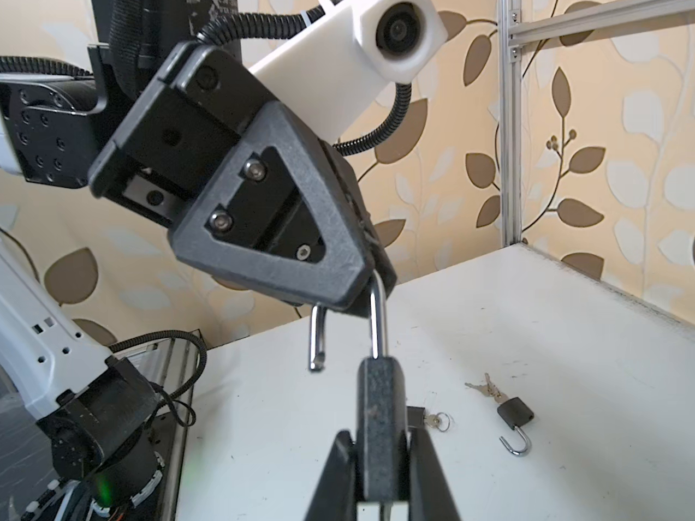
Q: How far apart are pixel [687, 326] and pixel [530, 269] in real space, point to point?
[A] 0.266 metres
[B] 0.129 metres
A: A
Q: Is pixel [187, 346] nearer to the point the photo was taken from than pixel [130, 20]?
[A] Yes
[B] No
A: B
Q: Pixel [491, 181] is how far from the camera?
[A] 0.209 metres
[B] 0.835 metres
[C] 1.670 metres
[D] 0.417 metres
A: B
